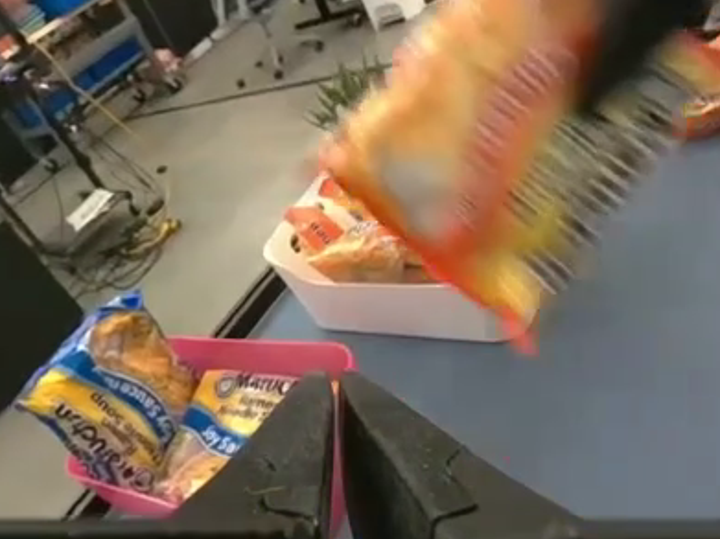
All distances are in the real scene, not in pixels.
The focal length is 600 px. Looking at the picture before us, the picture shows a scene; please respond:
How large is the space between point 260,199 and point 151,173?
1.15 m

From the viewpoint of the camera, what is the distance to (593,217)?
0.737 feet

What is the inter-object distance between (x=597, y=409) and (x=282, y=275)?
0.23 m

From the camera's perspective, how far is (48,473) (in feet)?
5.95

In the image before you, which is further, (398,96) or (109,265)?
(109,265)

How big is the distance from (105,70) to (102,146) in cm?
105.6

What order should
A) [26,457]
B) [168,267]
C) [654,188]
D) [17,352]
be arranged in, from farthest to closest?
[168,267] > [17,352] > [26,457] > [654,188]

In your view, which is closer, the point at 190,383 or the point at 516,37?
the point at 516,37

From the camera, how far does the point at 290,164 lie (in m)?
2.94

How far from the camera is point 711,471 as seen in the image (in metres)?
0.30

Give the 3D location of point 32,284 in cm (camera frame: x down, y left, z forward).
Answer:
(5.9, 136.1, 231.9)

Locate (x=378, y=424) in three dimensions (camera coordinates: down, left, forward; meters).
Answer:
(0.021, -0.002, 0.083)

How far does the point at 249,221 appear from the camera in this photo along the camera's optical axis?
2650 mm

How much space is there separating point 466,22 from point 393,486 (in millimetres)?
181

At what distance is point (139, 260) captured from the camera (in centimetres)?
278.3

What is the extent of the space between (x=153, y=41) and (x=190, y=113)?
42.94 inches

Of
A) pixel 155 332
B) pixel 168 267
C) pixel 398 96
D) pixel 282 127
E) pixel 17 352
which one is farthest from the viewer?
pixel 282 127

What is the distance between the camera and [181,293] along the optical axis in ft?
7.79

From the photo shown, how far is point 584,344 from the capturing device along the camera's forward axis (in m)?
0.39

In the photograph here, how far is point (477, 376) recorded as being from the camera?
15.69 inches

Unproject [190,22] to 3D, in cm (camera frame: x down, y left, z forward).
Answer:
(-216.9, 149.4, 515.7)

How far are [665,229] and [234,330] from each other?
341mm

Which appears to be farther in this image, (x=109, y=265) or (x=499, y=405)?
(x=109, y=265)
